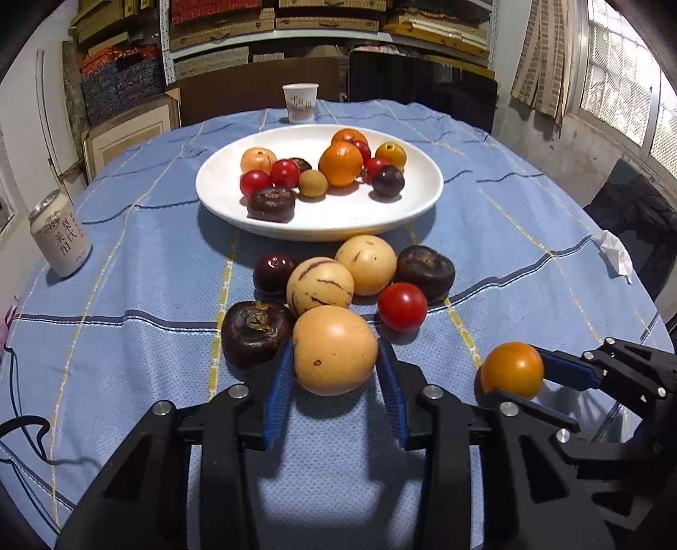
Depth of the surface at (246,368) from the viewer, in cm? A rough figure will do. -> Somewhere near 13 cm.
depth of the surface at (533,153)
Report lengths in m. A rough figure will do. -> Maybe 1.11 m.
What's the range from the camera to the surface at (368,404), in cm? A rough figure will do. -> I'd say 13 cm.
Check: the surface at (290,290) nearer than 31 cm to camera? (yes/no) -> yes
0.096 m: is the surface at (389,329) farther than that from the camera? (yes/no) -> yes
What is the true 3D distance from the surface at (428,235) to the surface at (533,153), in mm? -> I'd say 1616 mm.
